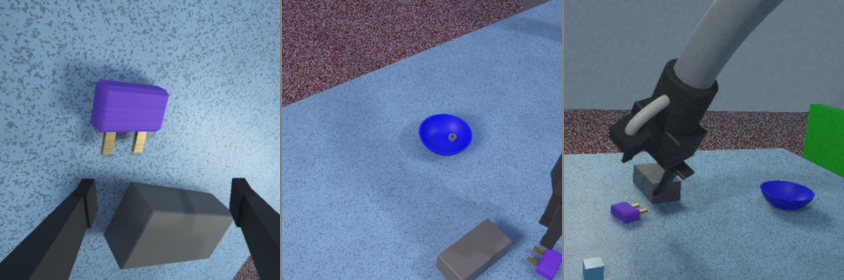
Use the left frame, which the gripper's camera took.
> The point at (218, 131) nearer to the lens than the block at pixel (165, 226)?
no
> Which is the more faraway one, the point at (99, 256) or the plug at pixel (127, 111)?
Given the point at (99, 256) and the plug at pixel (127, 111), the farther one from the lens is the point at (99, 256).
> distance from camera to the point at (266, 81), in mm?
Measured from the camera, the point at (266, 81) is 220 millimeters away.
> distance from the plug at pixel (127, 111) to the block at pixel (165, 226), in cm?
Straight-line distance, the plug at pixel (127, 111) to the block at pixel (165, 226): 8.9 centimeters.
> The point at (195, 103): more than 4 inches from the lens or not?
yes
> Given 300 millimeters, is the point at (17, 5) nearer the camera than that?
yes
